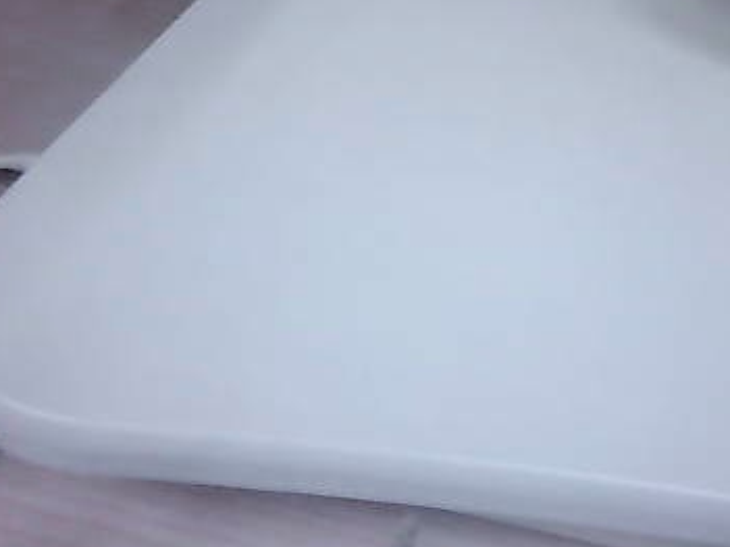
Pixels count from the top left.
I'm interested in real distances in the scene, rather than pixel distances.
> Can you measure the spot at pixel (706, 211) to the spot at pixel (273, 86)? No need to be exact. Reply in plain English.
Straight-line distance, the spot at pixel (706, 211) to the spot at pixel (273, 86): 15 centimetres.
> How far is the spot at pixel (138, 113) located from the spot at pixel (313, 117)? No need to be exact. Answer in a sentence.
From the spot at pixel (138, 113) to the spot at pixel (313, 117) it is 5 centimetres.
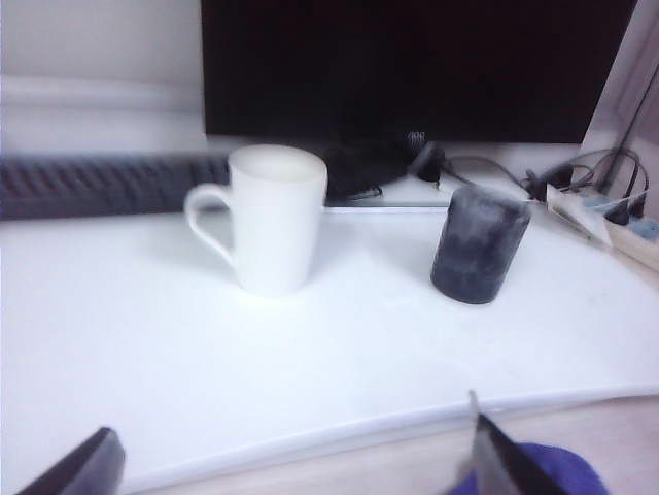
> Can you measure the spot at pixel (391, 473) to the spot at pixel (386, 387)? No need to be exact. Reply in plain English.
Straight-line distance, the spot at pixel (391, 473) to the spot at pixel (386, 387): 7 centimetres.
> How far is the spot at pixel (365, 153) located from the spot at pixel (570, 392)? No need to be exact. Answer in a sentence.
From the spot at pixel (365, 153) to the spot at pixel (570, 392) it is 43 centimetres.
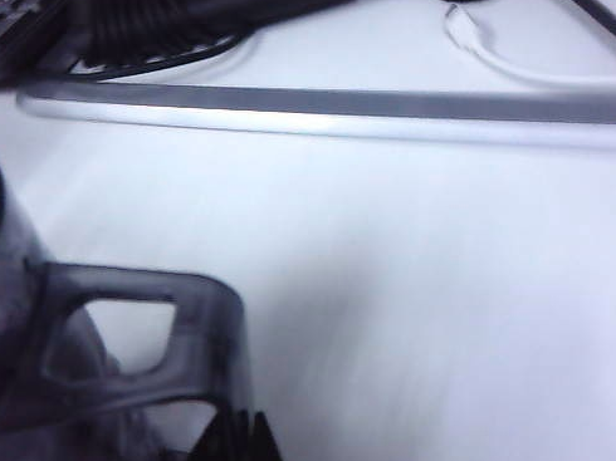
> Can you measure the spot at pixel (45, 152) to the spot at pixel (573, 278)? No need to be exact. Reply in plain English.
Straight-line distance, the spot at pixel (45, 152) to the spot at pixel (573, 278): 22 centimetres.
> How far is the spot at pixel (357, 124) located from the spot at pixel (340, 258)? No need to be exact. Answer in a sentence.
From the spot at pixel (357, 124) to the spot at pixel (340, 258) it is 6 centimetres.
